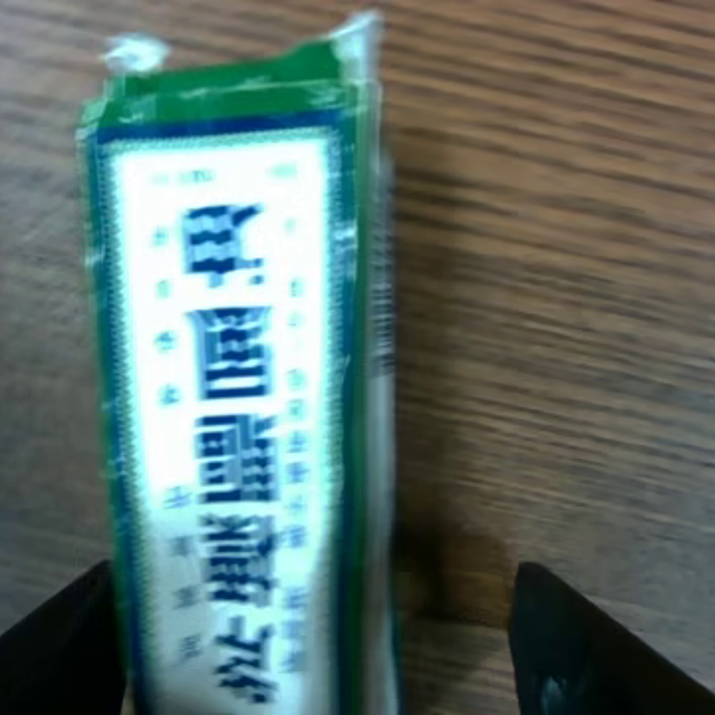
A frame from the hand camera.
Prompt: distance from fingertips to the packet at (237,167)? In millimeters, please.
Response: about 64 millimeters

